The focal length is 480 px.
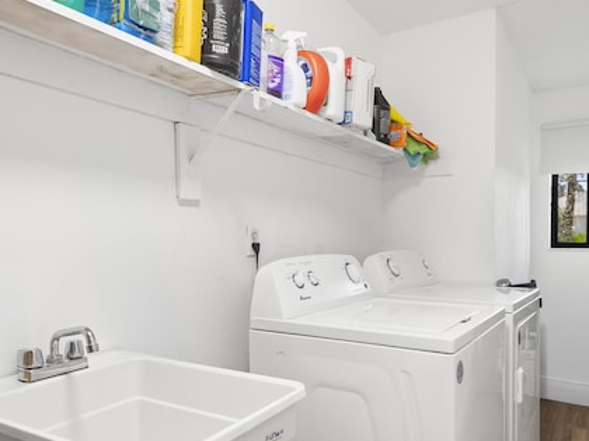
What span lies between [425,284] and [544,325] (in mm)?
2159

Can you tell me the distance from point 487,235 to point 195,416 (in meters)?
2.09

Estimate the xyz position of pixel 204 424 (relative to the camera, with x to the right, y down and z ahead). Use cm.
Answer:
(-21, 48, 109)

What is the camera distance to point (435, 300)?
2.00m

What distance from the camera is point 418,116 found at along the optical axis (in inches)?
115

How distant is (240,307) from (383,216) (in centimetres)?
148

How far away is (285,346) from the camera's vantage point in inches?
61.2

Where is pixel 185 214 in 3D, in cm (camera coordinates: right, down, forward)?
(-36, -2, 158)

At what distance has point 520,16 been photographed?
2.84 meters

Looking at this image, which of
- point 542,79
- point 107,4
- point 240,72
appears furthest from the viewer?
point 542,79

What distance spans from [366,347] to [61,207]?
930 mm

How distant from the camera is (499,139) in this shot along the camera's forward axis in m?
2.81

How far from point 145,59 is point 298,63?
2.07 feet

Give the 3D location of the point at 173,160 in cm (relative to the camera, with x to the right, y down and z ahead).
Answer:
(-39, -19, 155)

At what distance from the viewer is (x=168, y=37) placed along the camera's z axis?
3.93 feet

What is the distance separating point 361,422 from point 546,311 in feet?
10.9

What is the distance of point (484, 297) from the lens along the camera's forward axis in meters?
2.12

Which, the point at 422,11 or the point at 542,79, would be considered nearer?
the point at 422,11

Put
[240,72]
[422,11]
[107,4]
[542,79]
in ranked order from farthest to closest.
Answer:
[542,79], [422,11], [240,72], [107,4]

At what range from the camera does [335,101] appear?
1.84 meters

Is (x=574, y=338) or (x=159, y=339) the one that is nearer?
(x=159, y=339)

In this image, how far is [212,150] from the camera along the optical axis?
1.70m

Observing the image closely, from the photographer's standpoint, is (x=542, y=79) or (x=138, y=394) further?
(x=542, y=79)
